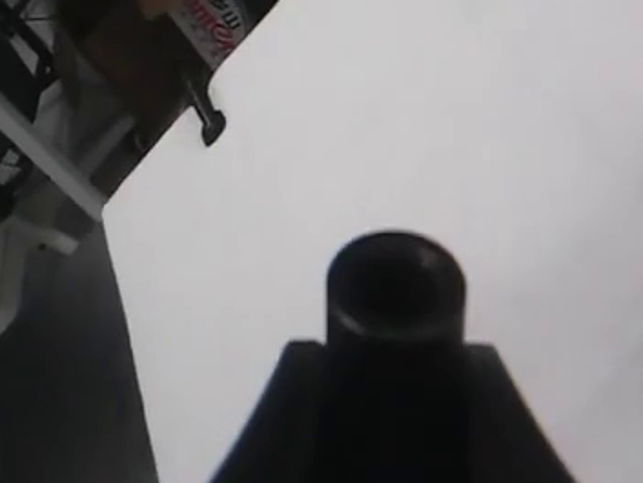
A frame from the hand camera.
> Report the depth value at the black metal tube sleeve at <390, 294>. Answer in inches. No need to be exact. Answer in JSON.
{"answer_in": 4}
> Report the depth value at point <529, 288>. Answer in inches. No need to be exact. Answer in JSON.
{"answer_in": 14}
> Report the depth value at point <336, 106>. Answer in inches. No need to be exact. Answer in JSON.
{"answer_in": 19}
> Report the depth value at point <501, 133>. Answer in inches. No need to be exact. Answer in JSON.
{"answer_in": 16}
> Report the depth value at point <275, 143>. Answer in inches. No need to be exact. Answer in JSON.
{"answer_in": 20}
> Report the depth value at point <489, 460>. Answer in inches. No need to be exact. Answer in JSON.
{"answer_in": 3}
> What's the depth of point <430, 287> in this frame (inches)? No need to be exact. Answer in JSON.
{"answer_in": 4}
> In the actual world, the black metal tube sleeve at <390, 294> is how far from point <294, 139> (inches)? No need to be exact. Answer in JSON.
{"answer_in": 16}
